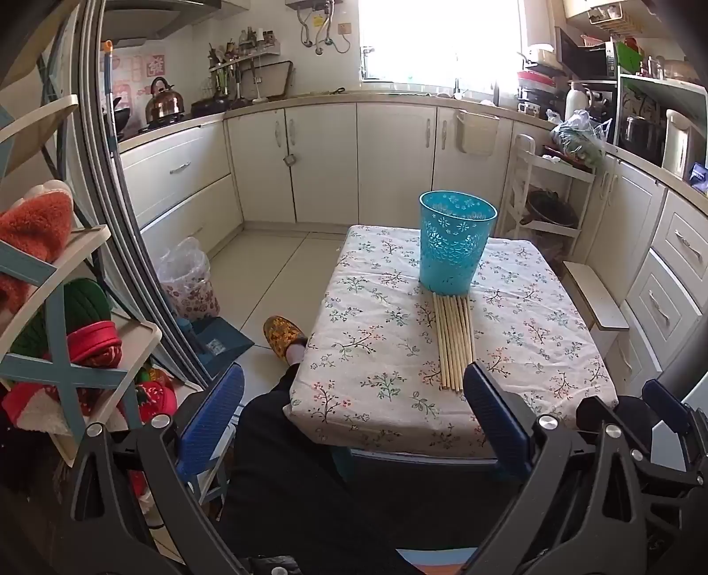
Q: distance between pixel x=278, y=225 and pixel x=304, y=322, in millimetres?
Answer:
791
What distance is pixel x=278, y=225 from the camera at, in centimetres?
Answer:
157.8
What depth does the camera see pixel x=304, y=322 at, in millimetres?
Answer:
1032
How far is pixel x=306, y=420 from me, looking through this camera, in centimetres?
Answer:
29.8
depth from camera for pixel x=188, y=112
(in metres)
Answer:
1.222
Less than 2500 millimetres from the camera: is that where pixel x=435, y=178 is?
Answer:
Yes
